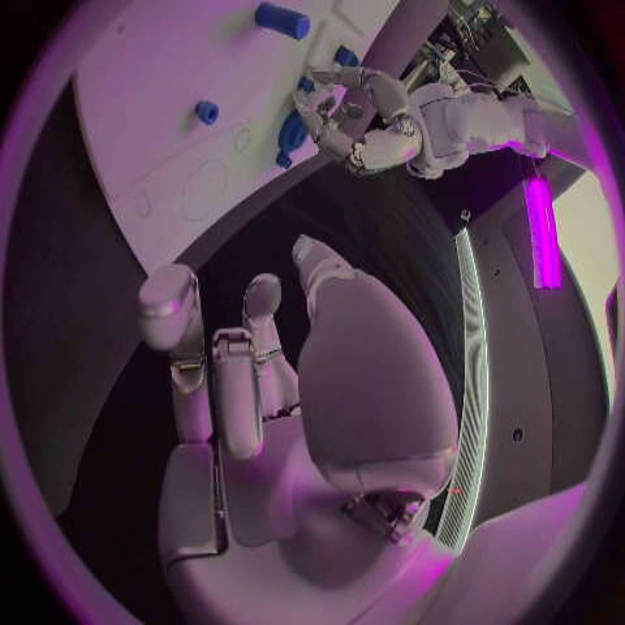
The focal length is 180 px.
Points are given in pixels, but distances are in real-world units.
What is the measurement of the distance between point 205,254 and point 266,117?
7.07 inches

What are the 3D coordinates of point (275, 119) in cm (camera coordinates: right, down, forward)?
(-4.0, -19.1, 16.5)

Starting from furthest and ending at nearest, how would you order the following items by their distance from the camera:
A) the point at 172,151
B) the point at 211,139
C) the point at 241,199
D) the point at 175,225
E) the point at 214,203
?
the point at 241,199 > the point at 214,203 > the point at 175,225 > the point at 211,139 > the point at 172,151

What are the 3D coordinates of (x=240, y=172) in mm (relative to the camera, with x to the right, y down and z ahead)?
(-87, -144, 189)

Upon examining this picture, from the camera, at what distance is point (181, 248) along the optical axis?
0.579 ft

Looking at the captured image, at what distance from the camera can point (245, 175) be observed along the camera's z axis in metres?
0.202

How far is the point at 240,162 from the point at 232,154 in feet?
0.069

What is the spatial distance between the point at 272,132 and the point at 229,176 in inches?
2.93

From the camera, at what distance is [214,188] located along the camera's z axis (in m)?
0.167

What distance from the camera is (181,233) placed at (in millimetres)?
163

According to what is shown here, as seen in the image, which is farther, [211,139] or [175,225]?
[175,225]

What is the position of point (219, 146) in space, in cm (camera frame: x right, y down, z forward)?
(-8.7, -13.1, 13.1)

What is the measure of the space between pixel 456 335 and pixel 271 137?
198.1 cm

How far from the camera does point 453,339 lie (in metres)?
1.325

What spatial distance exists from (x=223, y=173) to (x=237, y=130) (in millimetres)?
45

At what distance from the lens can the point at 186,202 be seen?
0.467 feet

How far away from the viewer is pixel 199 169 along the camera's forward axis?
5.14 inches

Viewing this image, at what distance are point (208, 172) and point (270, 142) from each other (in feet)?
0.325

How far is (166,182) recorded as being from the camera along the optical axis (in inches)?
4.10

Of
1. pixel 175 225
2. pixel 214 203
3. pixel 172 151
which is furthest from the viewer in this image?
pixel 214 203

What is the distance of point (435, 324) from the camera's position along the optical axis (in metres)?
1.170

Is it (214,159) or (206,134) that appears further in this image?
(214,159)

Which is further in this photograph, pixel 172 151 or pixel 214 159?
pixel 214 159
